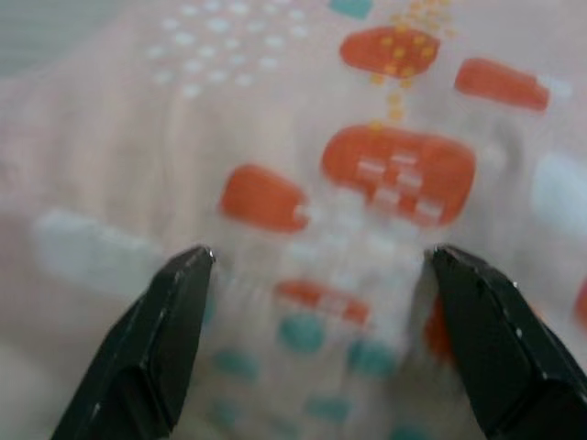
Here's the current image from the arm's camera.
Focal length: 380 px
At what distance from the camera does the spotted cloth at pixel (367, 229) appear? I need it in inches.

Estimated at 4.4 inches.

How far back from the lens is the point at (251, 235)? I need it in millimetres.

It's roughly 116 millimetres from the lens.

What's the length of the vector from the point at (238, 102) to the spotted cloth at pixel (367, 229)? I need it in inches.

I'd say 2.6 inches.

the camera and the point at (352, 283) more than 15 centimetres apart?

no

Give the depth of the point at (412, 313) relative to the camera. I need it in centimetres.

10.4 centimetres or so.

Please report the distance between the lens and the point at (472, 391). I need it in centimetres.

Somewhere near 8.3 centimetres.

